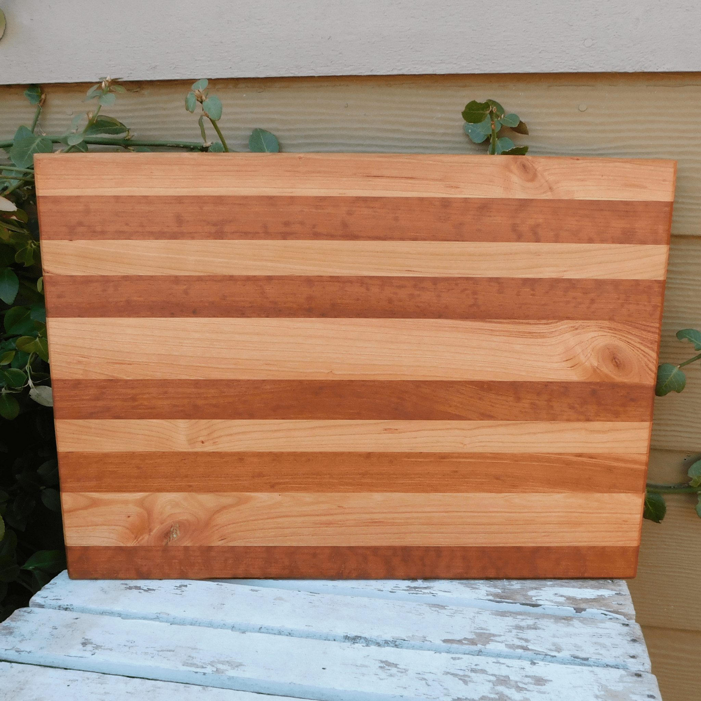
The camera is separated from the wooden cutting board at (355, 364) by 57 centimetres.
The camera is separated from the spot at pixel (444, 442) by 57 centimetres.
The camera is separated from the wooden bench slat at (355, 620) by 53 centimetres.
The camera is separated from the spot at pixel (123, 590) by 56 centimetres.
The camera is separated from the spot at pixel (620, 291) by 56 centimetres.
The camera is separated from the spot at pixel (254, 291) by 56 centimetres.
